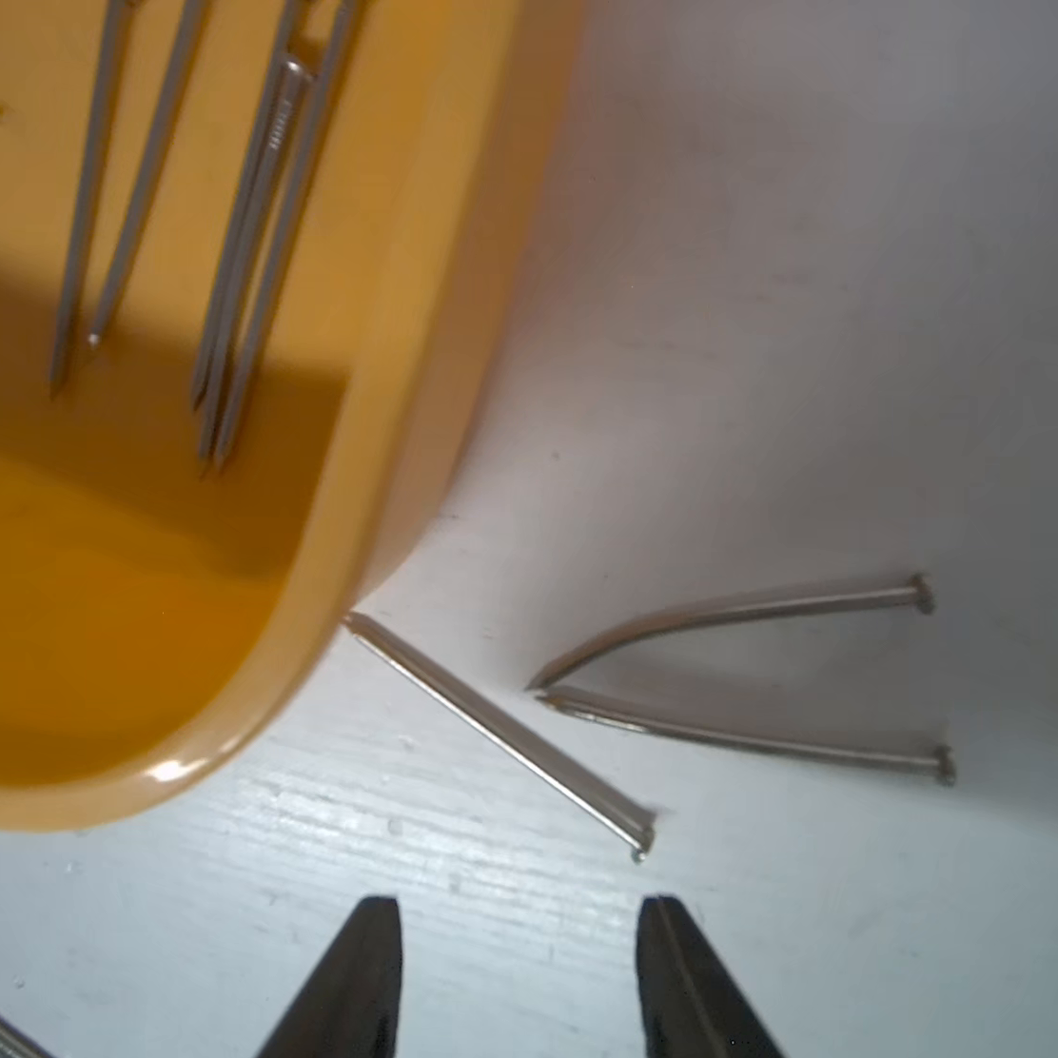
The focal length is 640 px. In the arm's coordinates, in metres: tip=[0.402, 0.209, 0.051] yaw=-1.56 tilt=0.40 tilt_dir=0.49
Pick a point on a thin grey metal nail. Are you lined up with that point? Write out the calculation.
Thin grey metal nail: at (598, 798)
Where the gripper would land: (553, 803)
Offset right in the picture ≈ 0.010 m
Offset up in the picture ≈ 0.002 m
Picture right, in the arm's axes = (cos(yaw), sin(yaw)) = (cos(-1.56), sin(-1.56)) = (0.011, -1.000)
Picture up, in the arm's axes = (-sin(yaw), cos(yaw)) = (1.000, 0.011)
Move = offset right · picture right + offset up · picture up = 0.010 · (0.011, -1.000) + 0.002 · (1.000, 0.011) = (0.002, -0.010) m
Goal = tip + move = (0.402, 0.209) + (0.002, -0.010) = (0.404, 0.199) m
Distance to move = √(0.002² + (-0.010)²) = 0.010 m
Lined up (within 0.02 m)? 0.010 < 0.02, so yes
